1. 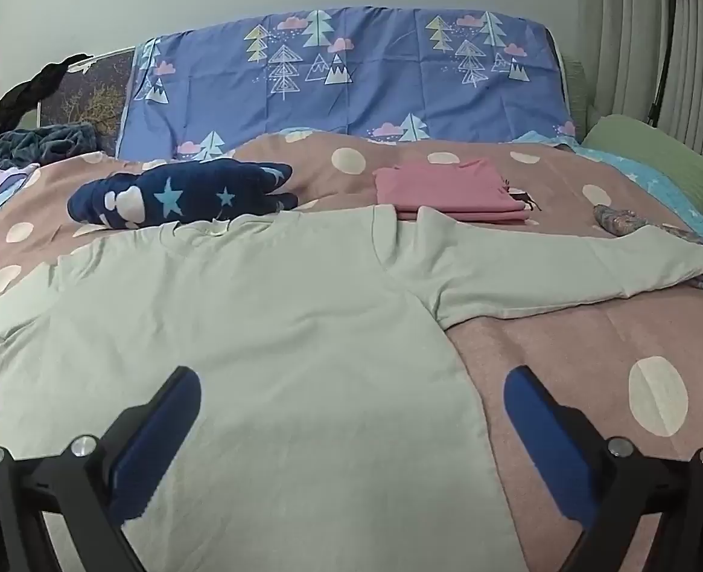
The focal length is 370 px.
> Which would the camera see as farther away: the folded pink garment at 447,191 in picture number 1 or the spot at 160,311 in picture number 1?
The more distant is the folded pink garment at 447,191 in picture number 1.
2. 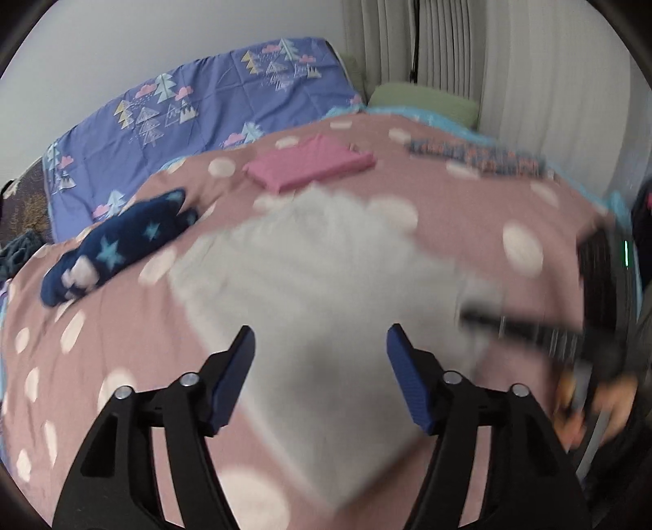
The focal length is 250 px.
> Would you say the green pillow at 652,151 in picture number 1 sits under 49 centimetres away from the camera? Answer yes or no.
No.
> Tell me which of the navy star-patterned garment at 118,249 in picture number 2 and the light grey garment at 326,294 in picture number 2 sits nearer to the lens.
The light grey garment, by the look of it.
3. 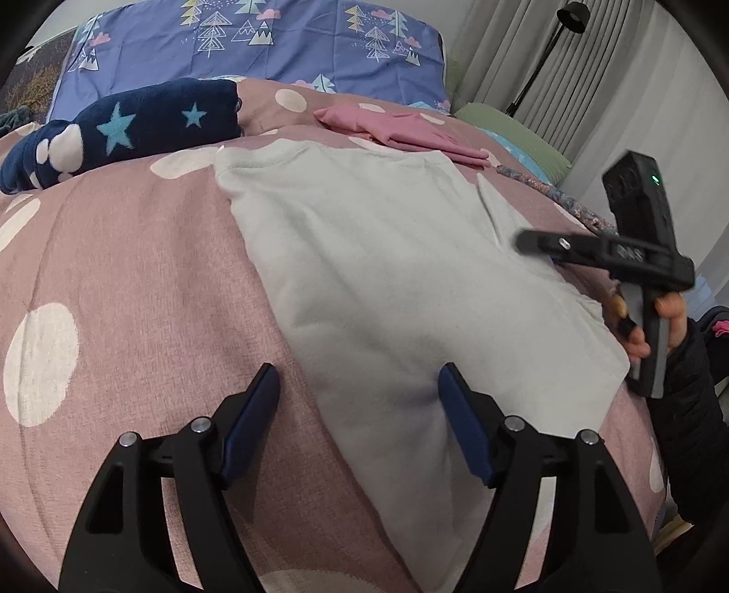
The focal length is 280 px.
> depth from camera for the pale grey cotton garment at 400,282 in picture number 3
Depth: 14.8 centimetres.
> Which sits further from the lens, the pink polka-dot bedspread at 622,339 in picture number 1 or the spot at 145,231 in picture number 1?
My answer is the spot at 145,231 in picture number 1.
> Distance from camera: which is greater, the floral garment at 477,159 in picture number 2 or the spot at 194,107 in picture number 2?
The spot at 194,107 in picture number 2 is further.
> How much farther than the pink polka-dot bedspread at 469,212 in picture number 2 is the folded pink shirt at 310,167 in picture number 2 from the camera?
Around 11.2 centimetres, I think.
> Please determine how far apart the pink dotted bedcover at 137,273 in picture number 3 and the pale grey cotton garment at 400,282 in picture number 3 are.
About 14.1 centimetres, straight-line.
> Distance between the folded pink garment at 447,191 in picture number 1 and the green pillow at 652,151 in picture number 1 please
My estimate is 81.7 centimetres.
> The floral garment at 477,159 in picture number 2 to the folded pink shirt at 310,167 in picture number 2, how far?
Around 29.4 centimetres.
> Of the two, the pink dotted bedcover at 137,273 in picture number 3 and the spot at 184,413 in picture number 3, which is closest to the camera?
The spot at 184,413 in picture number 3 is nearer the lens.
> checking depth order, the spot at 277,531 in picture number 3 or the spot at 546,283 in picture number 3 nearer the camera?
It looks like the spot at 277,531 in picture number 3 is nearer.
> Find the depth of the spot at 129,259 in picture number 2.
Close to 32.6 centimetres.
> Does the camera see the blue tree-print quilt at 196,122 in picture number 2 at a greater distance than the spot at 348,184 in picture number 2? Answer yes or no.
Yes.
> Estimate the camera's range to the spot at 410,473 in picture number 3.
It's 9.4 centimetres away.
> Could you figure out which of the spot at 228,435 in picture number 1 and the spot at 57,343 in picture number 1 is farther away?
The spot at 57,343 in picture number 1 sits farther back.
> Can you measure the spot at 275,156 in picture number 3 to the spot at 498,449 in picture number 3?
approx 22.2 centimetres
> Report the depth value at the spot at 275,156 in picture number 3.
Close to 18.9 centimetres.
